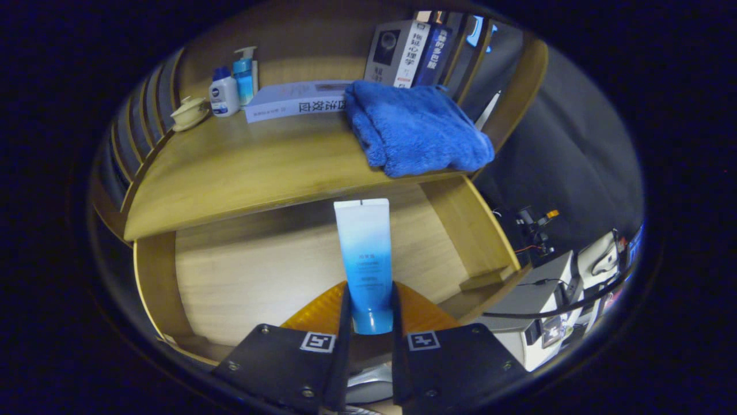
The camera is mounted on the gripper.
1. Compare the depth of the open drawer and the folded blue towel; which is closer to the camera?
the folded blue towel
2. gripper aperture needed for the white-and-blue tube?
3.3 cm
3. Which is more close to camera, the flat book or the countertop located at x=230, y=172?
the countertop
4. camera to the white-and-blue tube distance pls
12.7 cm
